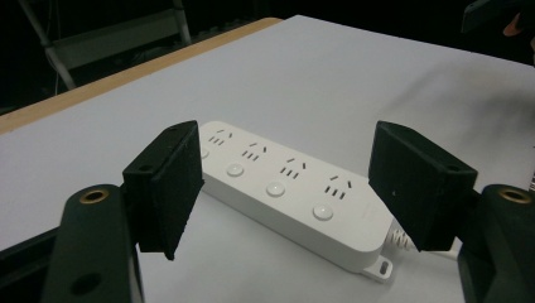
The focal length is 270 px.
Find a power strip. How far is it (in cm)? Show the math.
Location: (290, 190)
Opposite edges: (281, 234), (312, 157)
Apparent size = √((312 − 281)² + (234 − 157)²) = 83 px
True size ≈ 7.4 cm
Depth = focal length × true size / apparent size = 270 × 7.4 / 83 = 24.1 cm
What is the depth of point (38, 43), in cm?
144.2
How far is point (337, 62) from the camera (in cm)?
46.9
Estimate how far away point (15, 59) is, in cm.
142.8
